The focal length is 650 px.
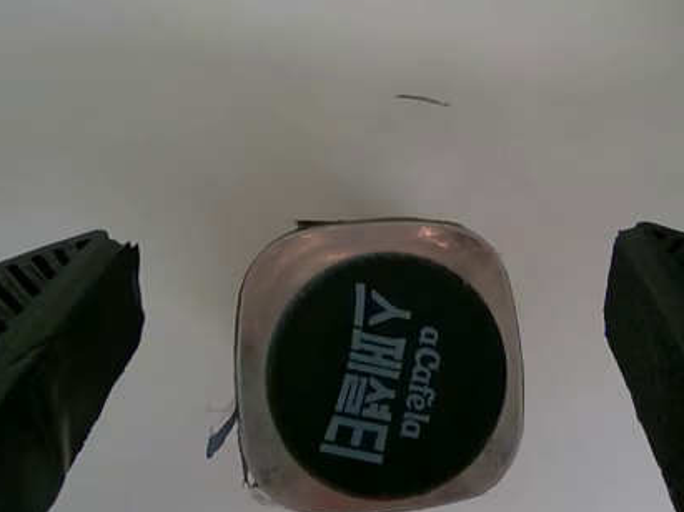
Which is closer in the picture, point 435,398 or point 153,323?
point 435,398

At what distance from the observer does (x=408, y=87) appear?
277mm

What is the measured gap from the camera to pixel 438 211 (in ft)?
0.888

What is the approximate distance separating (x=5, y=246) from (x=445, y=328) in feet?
0.749

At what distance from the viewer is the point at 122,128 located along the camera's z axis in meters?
0.280

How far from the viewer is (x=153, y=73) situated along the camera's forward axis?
0.282m

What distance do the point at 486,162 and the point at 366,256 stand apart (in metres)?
0.178

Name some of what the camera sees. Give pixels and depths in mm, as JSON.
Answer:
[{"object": "coffee bottle", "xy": [385, 374], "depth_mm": 104}]

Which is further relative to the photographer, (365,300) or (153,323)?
(153,323)

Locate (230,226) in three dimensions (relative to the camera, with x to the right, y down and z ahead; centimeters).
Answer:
(-4.5, -1.3, 27.4)

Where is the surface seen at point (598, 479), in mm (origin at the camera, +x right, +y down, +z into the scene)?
(102, 89, 258)

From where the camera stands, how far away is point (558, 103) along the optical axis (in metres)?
0.274

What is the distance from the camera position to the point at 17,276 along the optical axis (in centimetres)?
10.6

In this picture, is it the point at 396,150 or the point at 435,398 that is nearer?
the point at 435,398

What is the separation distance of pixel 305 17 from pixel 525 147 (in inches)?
4.43

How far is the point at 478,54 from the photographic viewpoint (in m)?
0.278

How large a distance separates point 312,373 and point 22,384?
3.9 cm

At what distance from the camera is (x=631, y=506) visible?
0.256m
